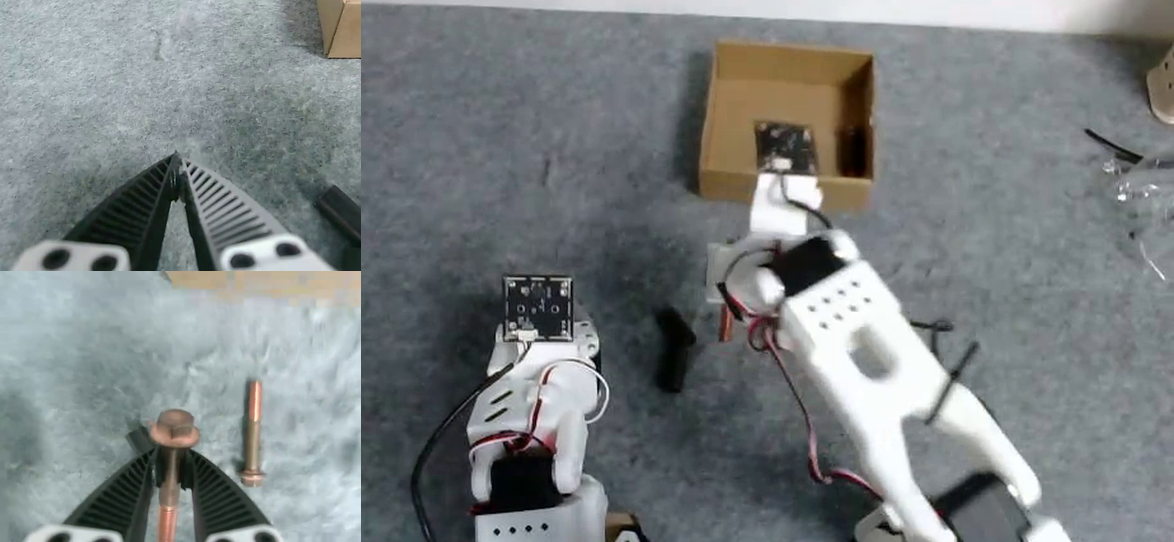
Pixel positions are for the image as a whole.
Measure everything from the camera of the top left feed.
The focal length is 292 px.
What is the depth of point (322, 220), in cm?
16.8
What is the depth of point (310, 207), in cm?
17.3
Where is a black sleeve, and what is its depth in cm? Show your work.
Location: (350, 215)
Edges: (339, 229), (360, 206)
Size in the image = sqrt((360 - 339)^2 + (229 - 206)^2) = 31 px
Physical size: about 1.7 cm
Distance = focal length * physical size / size in the image = 292 * 1.7 / 31 = 16.0 cm
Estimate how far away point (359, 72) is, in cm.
22.6
